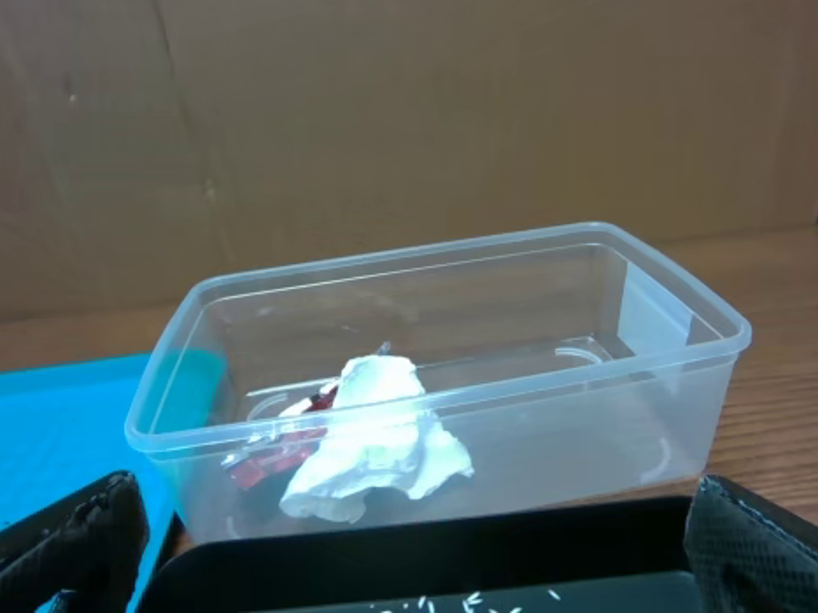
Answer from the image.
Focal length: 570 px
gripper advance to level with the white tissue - 15.5 cm
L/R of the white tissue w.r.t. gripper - left
